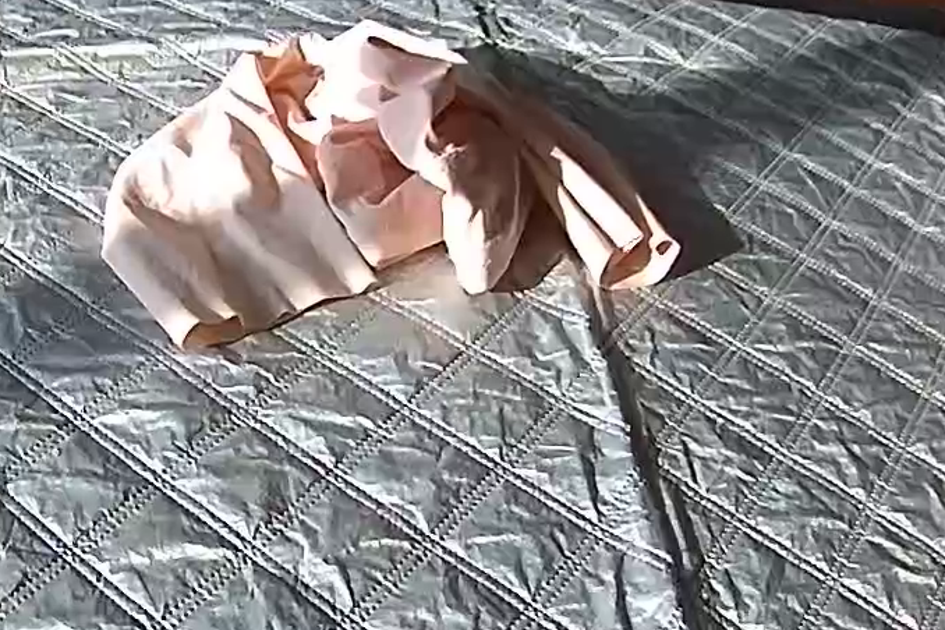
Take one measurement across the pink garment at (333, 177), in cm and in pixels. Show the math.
True span ≈ 20.8 cm
Opposite edges: (107, 210), (592, 141)
Apparent span = √((592 − 107)² + (210 − 141)²) = 490 px
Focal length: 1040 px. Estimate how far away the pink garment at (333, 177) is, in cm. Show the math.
Distance = focal length × true span / apparent span = 1040 × 20.8 / 490 = 44.1 cm
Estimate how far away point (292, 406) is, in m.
0.36
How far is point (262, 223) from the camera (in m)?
0.41
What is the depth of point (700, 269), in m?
0.42
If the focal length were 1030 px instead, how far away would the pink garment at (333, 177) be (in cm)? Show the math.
Distance = focal length × true span / apparent span = 1030 × 20.8 / 490 = 43.7 cm
